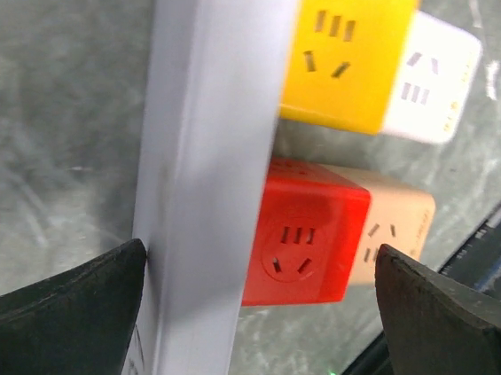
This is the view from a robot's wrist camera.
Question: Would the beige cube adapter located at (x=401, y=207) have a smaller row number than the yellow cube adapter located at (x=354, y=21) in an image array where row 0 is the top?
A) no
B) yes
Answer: A) no

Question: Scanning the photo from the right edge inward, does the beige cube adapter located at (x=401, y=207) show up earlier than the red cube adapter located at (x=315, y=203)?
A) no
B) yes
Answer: B) yes

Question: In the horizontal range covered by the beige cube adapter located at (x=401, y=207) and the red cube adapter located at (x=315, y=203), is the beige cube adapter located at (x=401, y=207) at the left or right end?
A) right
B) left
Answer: A) right

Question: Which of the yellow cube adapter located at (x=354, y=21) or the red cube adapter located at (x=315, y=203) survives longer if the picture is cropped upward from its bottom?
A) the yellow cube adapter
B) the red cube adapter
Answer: A) the yellow cube adapter

